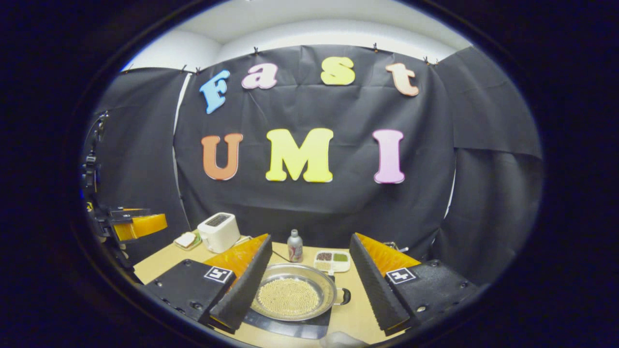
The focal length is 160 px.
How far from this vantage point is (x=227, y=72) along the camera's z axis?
708 mm

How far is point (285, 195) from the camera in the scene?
0.81 m

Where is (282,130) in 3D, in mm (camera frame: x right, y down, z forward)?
(-144, -273, 766)

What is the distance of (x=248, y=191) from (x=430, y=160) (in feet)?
3.35

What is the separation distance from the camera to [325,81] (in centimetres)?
70.5

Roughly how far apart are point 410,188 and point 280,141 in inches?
28.79

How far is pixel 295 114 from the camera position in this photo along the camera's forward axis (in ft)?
2.46

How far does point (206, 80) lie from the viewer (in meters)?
0.69

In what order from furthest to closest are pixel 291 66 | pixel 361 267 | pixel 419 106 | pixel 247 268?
pixel 291 66 → pixel 419 106 → pixel 361 267 → pixel 247 268

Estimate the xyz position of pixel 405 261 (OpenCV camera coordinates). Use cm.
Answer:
(6.6, 6.7, 7.7)

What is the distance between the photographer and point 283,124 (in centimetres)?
76.5

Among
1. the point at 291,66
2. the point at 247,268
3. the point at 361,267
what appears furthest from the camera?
the point at 291,66

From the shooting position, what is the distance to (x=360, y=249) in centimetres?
11.3

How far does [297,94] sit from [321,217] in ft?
2.49

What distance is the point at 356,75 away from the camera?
26.20 inches

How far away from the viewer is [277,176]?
79.9cm

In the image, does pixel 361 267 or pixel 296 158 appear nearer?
pixel 361 267

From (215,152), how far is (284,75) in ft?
2.18

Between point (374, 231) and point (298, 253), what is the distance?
0.43 meters

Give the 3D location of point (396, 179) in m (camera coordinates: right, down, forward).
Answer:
(0.426, 0.010, 0.684)

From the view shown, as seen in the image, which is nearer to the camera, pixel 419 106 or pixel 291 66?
pixel 419 106

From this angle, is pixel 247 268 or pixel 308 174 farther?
pixel 308 174

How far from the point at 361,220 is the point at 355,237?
2.232 ft
